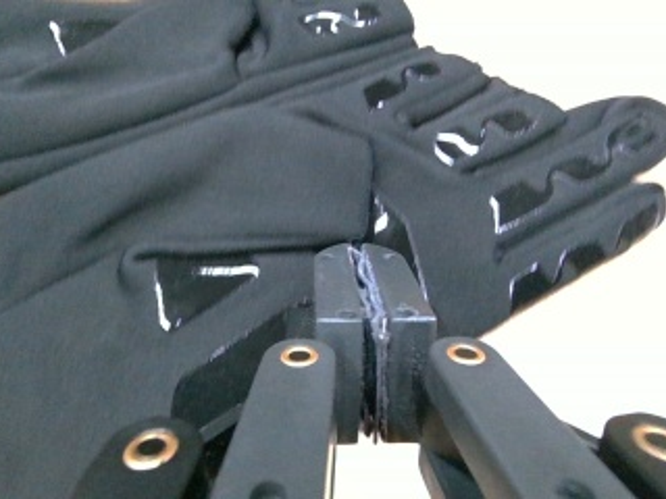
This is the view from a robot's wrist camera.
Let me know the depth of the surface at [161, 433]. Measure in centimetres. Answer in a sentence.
From where the picture was taken, the surface at [161, 433] is about 5.5 cm away.
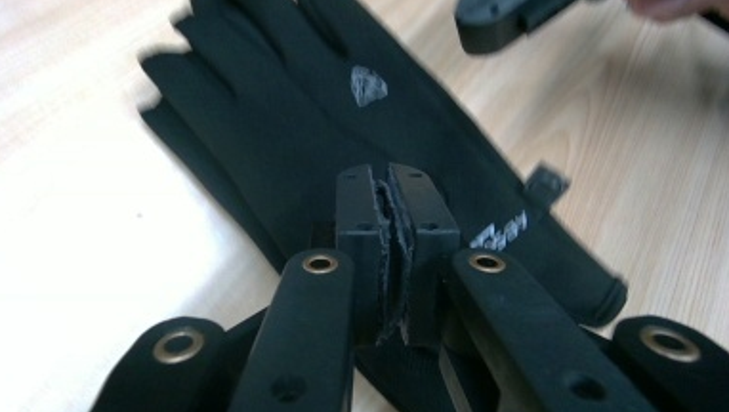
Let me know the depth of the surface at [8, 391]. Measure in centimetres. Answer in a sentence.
From where the picture was taken, the surface at [8, 391] is about 11.7 cm away.
